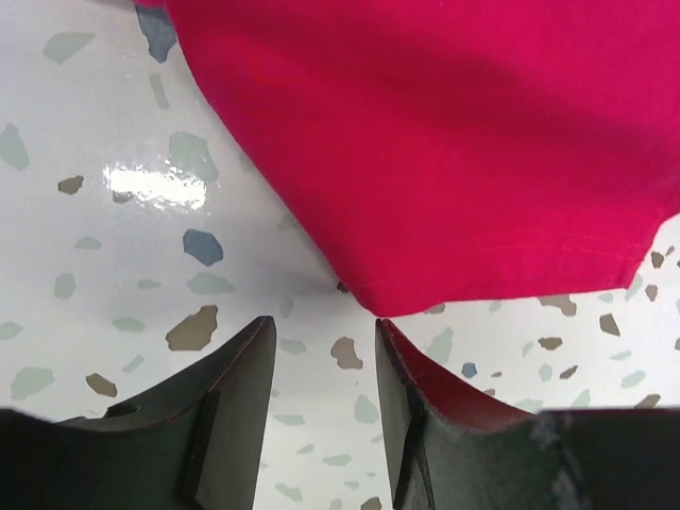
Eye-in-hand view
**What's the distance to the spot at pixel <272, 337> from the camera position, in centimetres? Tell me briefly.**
The spot at pixel <272, 337> appears at a camera distance of 13.8 cm.

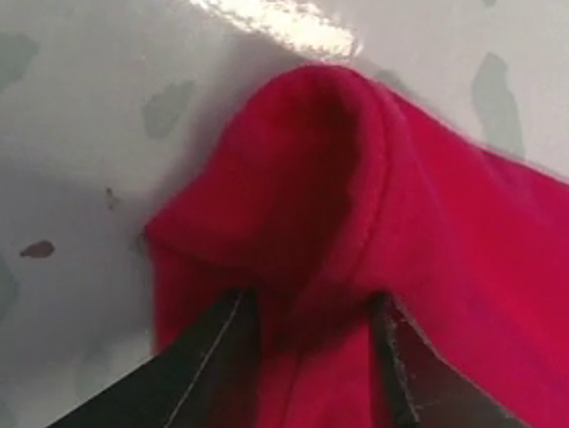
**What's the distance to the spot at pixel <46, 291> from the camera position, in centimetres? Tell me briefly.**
The spot at pixel <46, 291> appears at a camera distance of 14.0 cm.

